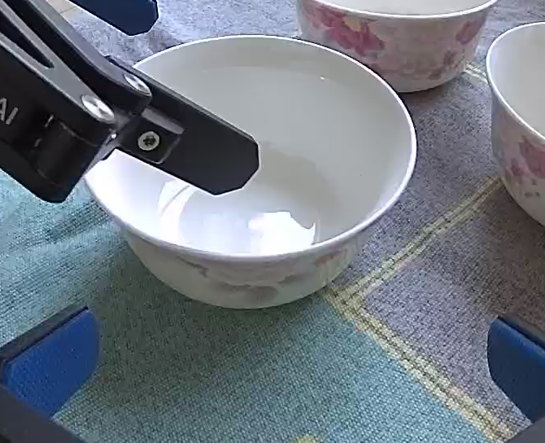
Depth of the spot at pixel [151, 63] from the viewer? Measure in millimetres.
approx. 215 millimetres
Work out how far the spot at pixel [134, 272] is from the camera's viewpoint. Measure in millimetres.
approx. 215 millimetres
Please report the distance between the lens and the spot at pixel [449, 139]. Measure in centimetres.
approx. 26.9 centimetres
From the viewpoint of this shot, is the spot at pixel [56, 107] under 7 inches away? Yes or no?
yes
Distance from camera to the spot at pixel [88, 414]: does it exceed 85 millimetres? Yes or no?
yes
